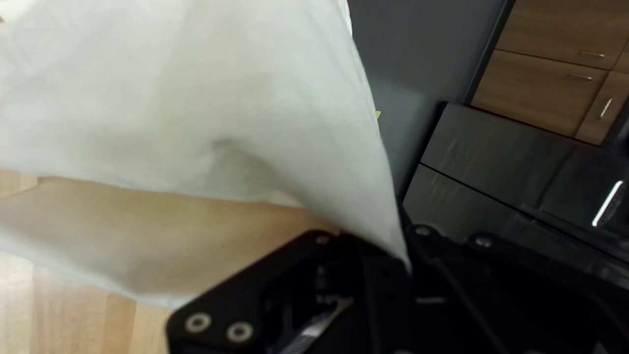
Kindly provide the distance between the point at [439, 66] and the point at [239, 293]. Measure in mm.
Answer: Best guess: 2010 mm.
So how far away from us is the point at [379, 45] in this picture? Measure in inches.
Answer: I'd estimate 61.5 in.
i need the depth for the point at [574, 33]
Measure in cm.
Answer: Around 173.7 cm.
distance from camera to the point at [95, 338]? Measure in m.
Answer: The camera is 0.331 m from the point at [95, 338].
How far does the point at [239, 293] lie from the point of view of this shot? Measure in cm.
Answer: I'd estimate 9.2 cm.
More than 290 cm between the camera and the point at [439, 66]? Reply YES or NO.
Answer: NO
